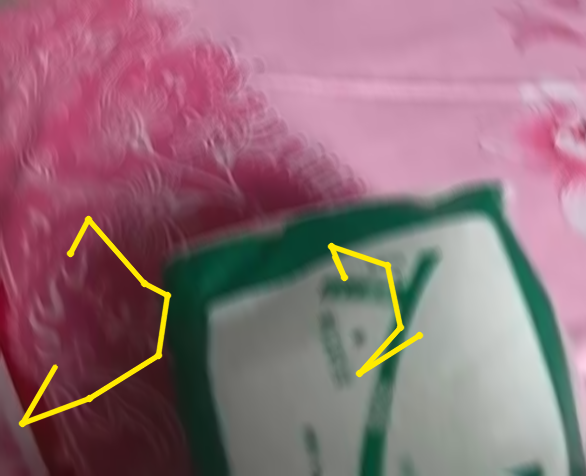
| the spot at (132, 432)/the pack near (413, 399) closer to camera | The pack near (413, 399). |
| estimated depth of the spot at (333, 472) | 8.0cm. |
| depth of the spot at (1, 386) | 13.5cm. |
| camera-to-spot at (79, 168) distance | 18.3cm. |
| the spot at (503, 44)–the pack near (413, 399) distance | 21.1cm. |
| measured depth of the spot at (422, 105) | 19.9cm. |
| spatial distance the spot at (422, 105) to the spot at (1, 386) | 18.4cm. |
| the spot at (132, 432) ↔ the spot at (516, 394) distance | 10.1cm. |
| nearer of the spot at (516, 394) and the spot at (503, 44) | The spot at (516, 394). |
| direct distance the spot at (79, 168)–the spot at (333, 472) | 15.2cm. |
